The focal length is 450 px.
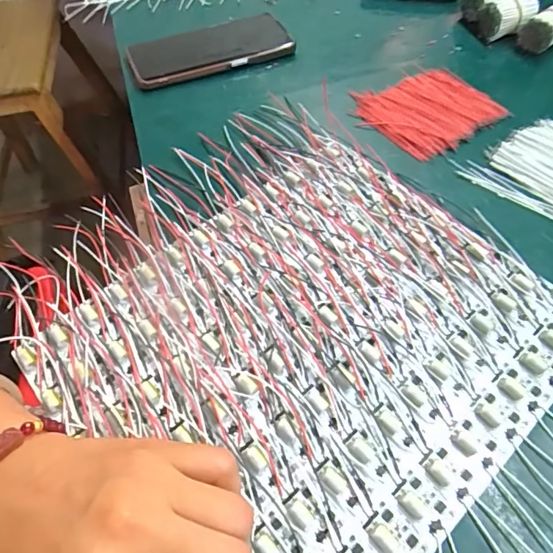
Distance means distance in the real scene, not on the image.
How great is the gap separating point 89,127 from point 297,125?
1.309m

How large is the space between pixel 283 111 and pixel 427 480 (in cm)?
31.3

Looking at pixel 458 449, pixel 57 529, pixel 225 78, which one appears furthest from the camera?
pixel 225 78

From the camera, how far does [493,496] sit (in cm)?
23.3

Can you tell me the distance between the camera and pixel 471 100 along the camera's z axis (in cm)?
39.7

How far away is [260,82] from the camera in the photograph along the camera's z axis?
0.444 meters

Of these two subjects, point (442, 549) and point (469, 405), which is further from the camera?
point (469, 405)

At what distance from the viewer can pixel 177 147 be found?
38.7cm

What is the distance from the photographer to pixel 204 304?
0.298 m

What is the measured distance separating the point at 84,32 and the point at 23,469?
4.435 ft

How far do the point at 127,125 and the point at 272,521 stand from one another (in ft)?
4.766

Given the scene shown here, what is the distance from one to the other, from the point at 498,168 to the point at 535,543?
0.859 ft

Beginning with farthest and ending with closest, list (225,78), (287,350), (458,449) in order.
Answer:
(225,78) → (287,350) → (458,449)

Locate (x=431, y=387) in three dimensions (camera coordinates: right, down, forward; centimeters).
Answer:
(9.1, 6.5, 26.4)

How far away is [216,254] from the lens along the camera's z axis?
0.321 m

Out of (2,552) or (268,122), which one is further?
(268,122)

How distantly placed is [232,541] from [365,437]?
0.101 metres

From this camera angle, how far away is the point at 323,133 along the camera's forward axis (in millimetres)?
377

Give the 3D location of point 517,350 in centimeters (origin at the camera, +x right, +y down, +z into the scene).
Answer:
(14.7, 4.5, 27.5)

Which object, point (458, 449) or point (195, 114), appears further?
point (195, 114)

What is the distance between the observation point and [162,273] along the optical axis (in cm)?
31.3

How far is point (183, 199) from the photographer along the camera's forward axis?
34.8 centimetres

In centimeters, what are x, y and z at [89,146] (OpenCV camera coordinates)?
(-62.7, -43.7, 151.3)
